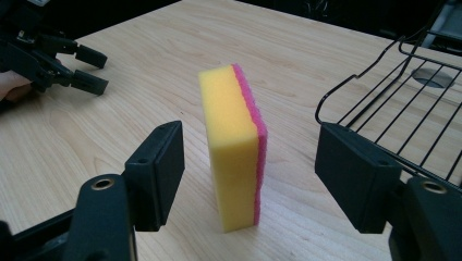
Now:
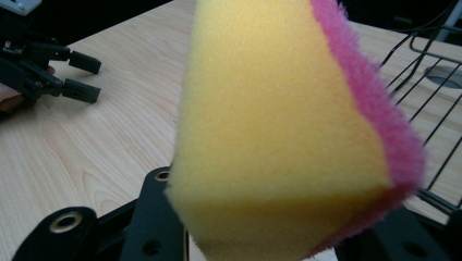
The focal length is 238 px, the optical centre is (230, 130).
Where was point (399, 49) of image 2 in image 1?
[388, 52]
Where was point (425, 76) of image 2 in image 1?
[411, 76]
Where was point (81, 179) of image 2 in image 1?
[92, 164]
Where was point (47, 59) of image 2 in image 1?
[55, 51]
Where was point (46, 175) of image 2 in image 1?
[57, 160]
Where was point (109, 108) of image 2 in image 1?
[116, 100]
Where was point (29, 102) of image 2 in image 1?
[37, 93]
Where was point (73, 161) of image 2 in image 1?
[83, 148]
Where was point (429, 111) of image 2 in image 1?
[416, 106]
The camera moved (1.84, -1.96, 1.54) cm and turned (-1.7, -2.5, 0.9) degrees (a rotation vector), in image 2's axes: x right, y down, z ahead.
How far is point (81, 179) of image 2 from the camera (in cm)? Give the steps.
In image 1: (92, 164)
Lens distortion: small
Without the rotation = (92, 164) rotated by (1.7, 2.5, -0.9) degrees = (107, 158)
Parallax in x = 107 - 81 = 26 px
Pixels from centre = 107 - 230 = -123 px
Depth = (focal length * move right - pixels from centre * move ahead) / parallax = (238 * 1.84 - (-123) * 1.54) / 26 = (437.92 - (-189.42)) / 26 = 627.34 / 26 = 24.1 cm
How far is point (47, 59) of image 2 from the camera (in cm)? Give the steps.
In image 1: (55, 51)
Lens distortion: small
Without the rotation = (55, 51) rotated by (1.7, 2.5, -0.9) degrees = (68, 48)
Parallax in x = 68 - 47 = 21 px
Pixels from centre = 68 - 230 = -162 px
Depth = (focal length * move right - pixels from centre * move ahead) / parallax = (238 * 1.84 - (-162) * 1.54) / 21 = (437.92 - (-249.48)) / 21 = 687.4 / 21 = 32.7 cm
